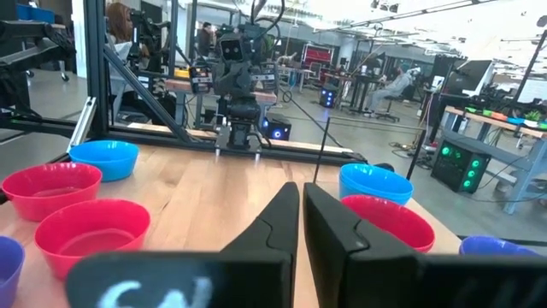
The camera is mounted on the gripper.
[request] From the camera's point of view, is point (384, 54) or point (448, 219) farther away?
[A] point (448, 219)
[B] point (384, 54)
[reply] B
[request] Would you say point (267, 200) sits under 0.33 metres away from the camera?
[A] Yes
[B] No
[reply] B
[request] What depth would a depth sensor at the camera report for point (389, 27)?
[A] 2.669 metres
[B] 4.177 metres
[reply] B
